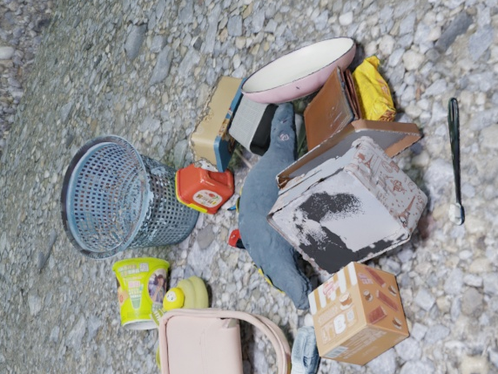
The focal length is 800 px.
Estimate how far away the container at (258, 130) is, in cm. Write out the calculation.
Opposite edges: (229, 127), (302, 127)
True size parallel to the image plane ≈ 12.3 cm
Apparent size = 302 - 229 = 73 px
Distance = focal length × true size / apparent size = 800 × 12.3 / 73 = 134.8 cm
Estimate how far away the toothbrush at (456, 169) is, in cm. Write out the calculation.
Opposite edges: (452, 97), (458, 224)
True size parallel to the image plane ≈ 16.1 cm
Apparent size = √((458 - 452)² + (224 - 97)²) = 127 px
Distance = focal length × true size / apparent size = 800 × 16.1 / 127 = 101.4 cm
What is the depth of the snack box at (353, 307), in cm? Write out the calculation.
Opposite edges: (358, 262), (358, 365)
True size parallel to the image plane ≈ 13.3 cm
Apparent size = 365 - 262 = 103 px
Distance = focal length × true size / apparent size = 800 × 13.3 / 103 = 103.3 cm
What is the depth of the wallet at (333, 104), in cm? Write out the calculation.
Opposite edges: (349, 70), (309, 150)
True size parallel to the image plane ≈ 13.2 cm
Apparent size = √((349 - 309)² + (150 - 70)²) = 89 px
Distance = focal length × true size / apparent size = 800 × 13.2 / 89 = 118.7 cm
